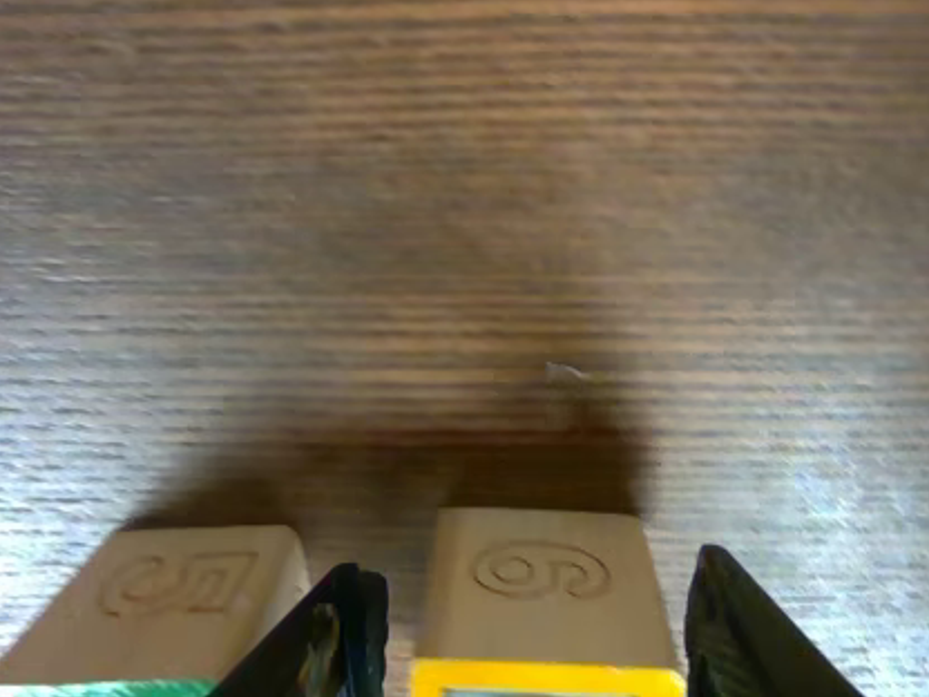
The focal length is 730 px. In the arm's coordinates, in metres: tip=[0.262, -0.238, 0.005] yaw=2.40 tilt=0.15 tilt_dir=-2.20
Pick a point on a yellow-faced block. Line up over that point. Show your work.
Yellow-faced block: pixel (539, 610)
Where the gripper would land: (502, 602)
Gap right in the image: about 0.005 m
Gap up in the image: about 0.007 m
Image right, in the arm's axes = (cos(yaw), sin(yaw)) = (cos(2.40), sin(2.40)) = (-0.737, 0.675)
Image up, in the arm's axes = (-sin(yaw), cos(yaw)) = (-0.675, -0.737)
Move = gap right * image right + gap up * image up = 0.005 * (-0.737, 0.675) + 0.007 * (-0.675, -0.737) = (-0.008, -0.002) m
New position = tip + move = (0.262, -0.238) + (-0.008, -0.002) = (0.254, -0.240) m
Distance to move = sqrt((-0.008)^2 + (-0.002)^2) = 0.008 m
Lined up before the move (within 0.02 m)? 0.008 < 0.02, so yes
